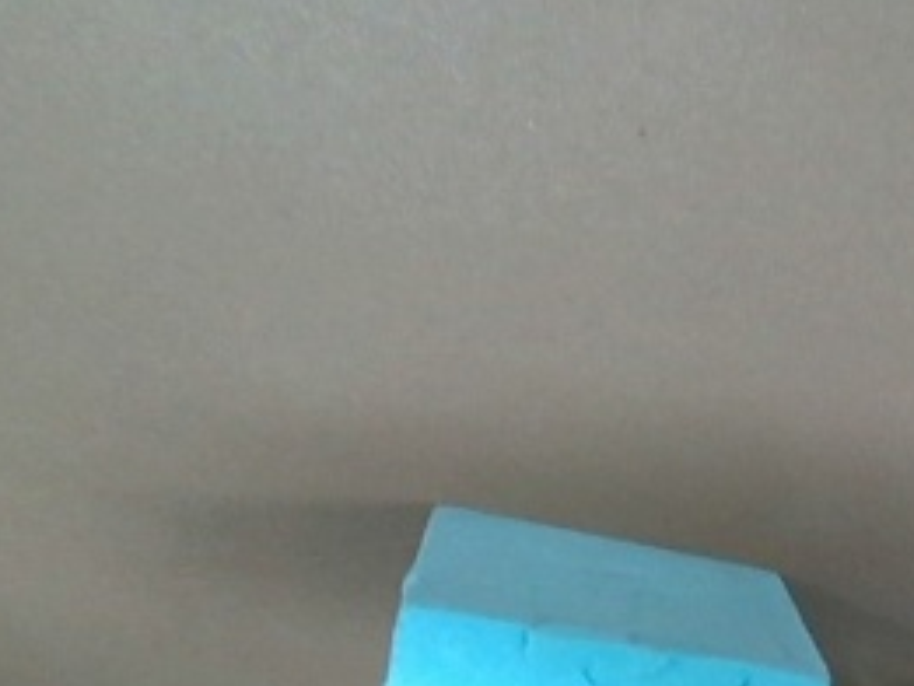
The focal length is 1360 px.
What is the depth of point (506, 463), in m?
0.235
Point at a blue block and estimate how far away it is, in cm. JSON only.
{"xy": [551, 649], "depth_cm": 17.8}
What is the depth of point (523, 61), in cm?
21.8
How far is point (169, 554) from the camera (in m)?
0.237
